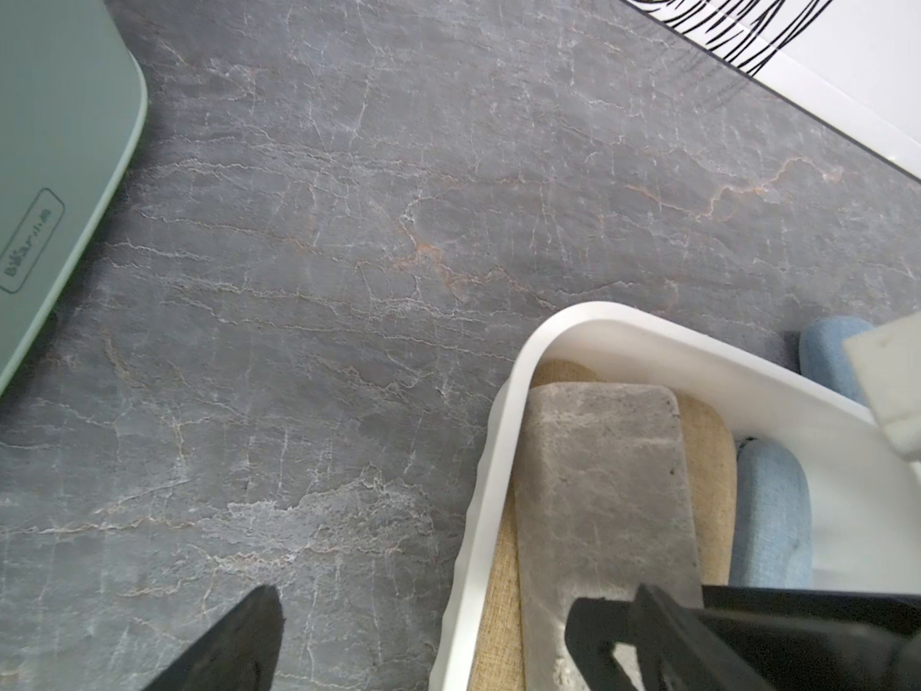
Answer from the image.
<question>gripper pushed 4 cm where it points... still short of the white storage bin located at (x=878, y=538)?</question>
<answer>yes</answer>
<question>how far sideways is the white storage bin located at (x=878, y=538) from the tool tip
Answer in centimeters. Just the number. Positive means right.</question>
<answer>23.1</answer>
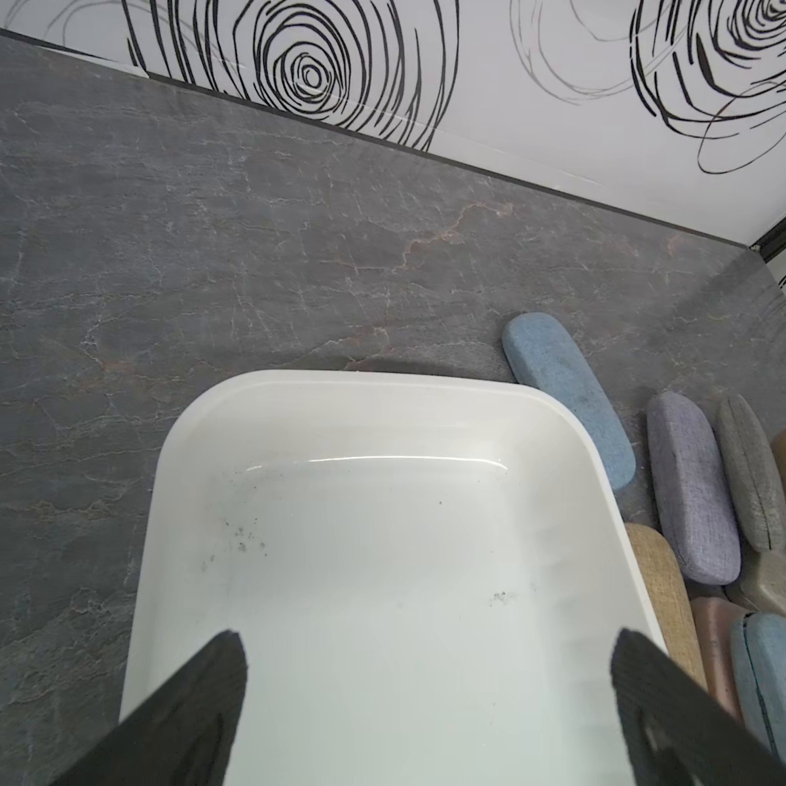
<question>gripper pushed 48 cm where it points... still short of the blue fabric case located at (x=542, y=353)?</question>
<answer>no</answer>
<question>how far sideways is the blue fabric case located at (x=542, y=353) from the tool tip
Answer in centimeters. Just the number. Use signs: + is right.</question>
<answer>9.3</answer>
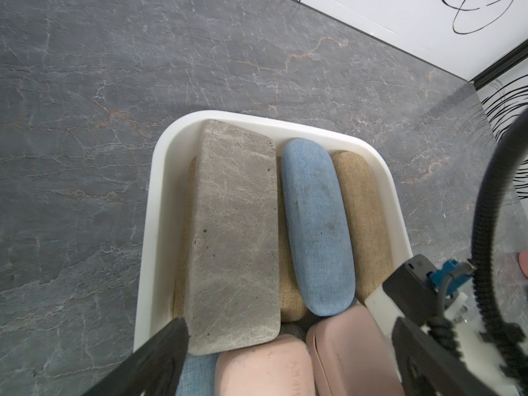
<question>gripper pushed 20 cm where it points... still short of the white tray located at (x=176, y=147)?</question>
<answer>no</answer>
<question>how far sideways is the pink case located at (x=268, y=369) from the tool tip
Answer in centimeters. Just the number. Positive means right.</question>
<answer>-1.6</answer>
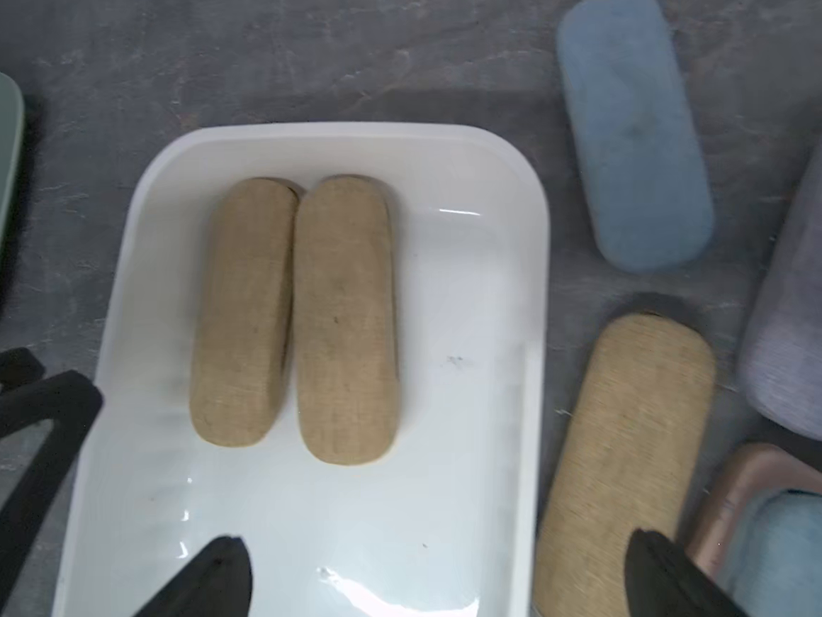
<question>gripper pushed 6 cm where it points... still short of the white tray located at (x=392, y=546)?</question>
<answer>yes</answer>
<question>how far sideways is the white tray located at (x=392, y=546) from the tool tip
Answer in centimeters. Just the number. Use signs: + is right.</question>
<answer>-3.0</answer>
